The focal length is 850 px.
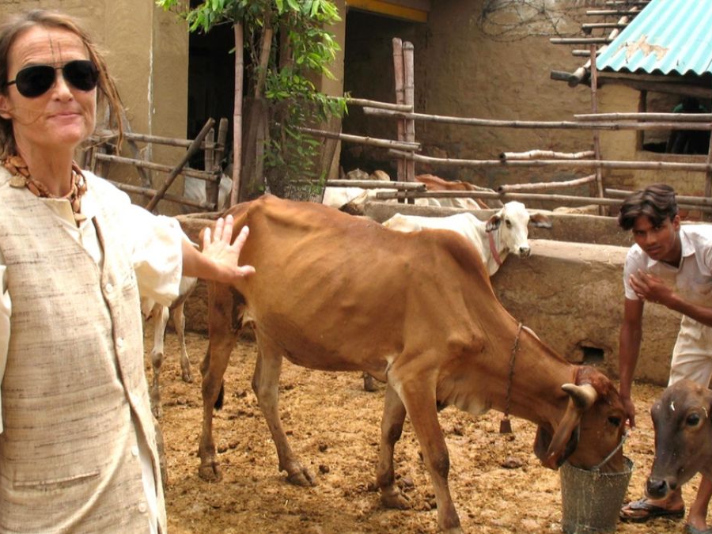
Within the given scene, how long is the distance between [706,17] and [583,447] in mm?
10007

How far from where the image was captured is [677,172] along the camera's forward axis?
37.8ft

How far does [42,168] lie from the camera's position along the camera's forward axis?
5.88 feet

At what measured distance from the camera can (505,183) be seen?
1402 cm

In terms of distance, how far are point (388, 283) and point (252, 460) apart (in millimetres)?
1558

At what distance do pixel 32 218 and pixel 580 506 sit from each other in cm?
319

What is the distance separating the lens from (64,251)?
1763 millimetres

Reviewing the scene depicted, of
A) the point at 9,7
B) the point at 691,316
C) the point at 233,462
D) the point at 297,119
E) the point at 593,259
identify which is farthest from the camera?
the point at 9,7

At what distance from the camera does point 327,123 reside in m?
9.25

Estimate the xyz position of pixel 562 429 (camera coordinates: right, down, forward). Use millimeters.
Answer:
(968, 762, 3939)

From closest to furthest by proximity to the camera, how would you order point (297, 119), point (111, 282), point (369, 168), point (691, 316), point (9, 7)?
point (111, 282) < point (691, 316) < point (297, 119) < point (9, 7) < point (369, 168)

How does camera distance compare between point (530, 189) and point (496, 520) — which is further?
point (530, 189)

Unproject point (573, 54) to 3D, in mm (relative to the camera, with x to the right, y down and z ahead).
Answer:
(3253, -3175, 12609)

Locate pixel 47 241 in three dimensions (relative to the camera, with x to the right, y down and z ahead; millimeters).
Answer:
(-625, -51, 1740)

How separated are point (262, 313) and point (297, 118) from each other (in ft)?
13.6

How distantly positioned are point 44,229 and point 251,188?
271 inches

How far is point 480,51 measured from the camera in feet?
47.6

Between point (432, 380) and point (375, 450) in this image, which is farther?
point (375, 450)

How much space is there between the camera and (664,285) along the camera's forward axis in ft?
12.7

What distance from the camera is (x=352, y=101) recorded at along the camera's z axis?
915 cm

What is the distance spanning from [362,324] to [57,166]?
2.90 m

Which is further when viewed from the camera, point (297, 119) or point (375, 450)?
point (297, 119)

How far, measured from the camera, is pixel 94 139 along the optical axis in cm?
921
